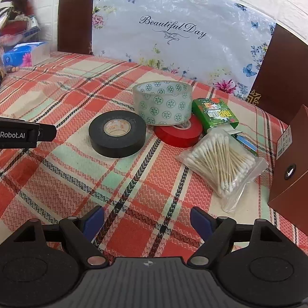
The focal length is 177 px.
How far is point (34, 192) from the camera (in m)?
0.159
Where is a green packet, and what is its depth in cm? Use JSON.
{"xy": [215, 115], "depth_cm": 24.3}
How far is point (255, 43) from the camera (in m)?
0.272
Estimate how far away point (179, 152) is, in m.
0.226
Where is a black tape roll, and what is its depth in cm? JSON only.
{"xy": [117, 133], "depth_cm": 21.4}
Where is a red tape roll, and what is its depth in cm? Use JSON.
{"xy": [178, 133], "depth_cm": 22.8}
